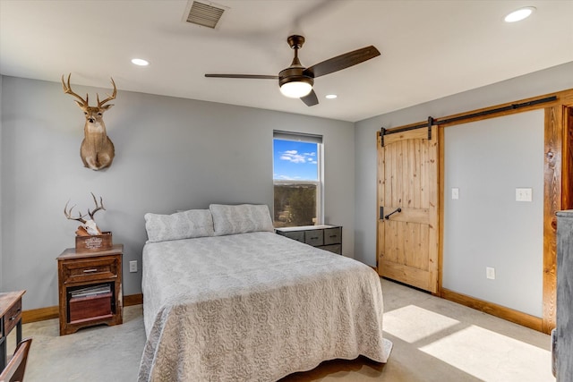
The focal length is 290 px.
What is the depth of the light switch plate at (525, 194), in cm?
289.1
